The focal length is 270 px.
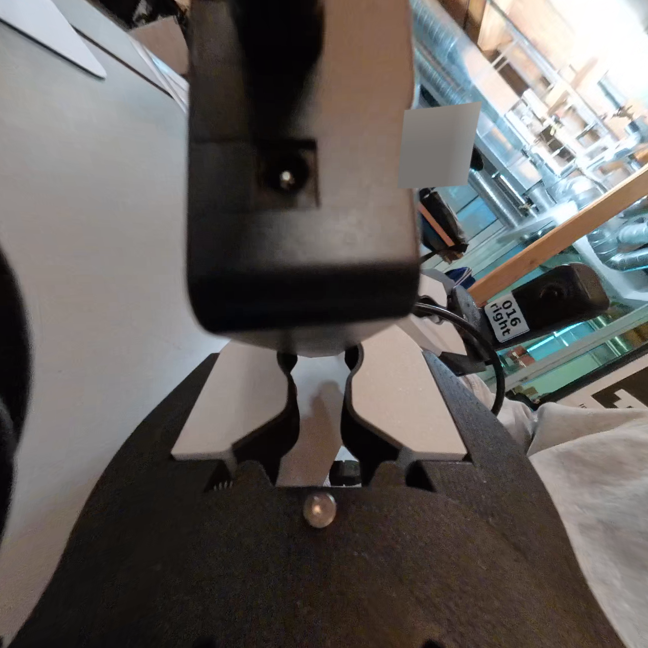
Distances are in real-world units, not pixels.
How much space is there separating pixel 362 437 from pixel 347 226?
0.06 meters

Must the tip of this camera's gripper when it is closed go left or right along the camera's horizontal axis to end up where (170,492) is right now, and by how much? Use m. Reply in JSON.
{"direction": "left", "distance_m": 0.030}

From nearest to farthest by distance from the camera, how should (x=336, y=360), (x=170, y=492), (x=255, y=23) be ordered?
(x=255, y=23) < (x=170, y=492) < (x=336, y=360)

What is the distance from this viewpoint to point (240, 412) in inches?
2.87

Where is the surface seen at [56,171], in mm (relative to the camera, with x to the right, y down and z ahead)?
(-185, -105, 188)

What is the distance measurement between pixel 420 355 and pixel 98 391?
145 millimetres

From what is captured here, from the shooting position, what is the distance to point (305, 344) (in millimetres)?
62

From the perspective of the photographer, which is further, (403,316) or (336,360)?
(336,360)

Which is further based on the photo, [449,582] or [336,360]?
[336,360]

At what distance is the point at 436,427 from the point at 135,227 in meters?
0.25

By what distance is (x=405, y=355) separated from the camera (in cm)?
9.3

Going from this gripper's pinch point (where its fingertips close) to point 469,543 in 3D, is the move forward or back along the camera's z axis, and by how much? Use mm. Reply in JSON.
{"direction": "back", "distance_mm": 99}

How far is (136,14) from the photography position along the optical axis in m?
2.95

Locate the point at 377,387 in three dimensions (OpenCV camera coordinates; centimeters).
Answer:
(1.6, 1.9, 8.1)

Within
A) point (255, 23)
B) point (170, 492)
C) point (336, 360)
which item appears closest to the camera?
point (255, 23)

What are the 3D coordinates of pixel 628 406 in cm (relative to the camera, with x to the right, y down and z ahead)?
(69.0, 18.8, 61.6)

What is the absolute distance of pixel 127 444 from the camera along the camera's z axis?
65mm

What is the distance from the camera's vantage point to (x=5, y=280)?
0.13 m

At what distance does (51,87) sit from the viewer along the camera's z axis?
9.44 inches

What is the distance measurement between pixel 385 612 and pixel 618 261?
4.50 metres

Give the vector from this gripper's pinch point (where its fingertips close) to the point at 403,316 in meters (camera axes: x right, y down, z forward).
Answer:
(0.014, 0.007, -0.103)

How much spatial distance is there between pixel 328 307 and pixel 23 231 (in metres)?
0.20

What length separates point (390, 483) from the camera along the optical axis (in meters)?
0.06

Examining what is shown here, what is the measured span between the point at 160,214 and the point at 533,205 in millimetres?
6001

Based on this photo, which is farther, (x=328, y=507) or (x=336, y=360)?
(x=336, y=360)

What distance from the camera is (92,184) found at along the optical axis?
0.677ft

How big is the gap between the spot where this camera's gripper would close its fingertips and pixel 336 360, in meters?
0.20
